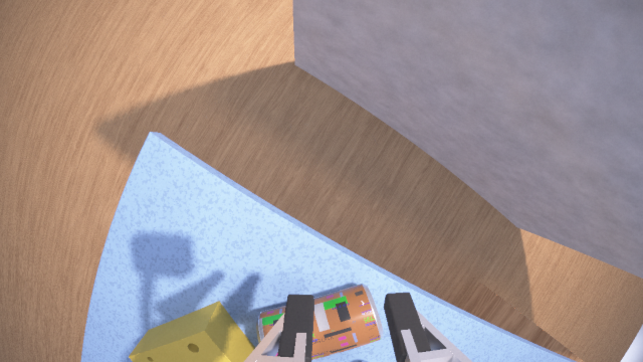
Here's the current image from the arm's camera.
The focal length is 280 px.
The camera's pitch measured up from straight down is 8°.
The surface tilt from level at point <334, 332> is 20°.
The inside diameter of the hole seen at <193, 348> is 1.3 centimetres.
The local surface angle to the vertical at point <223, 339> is 0°.
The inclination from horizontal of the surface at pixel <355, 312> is 44°.
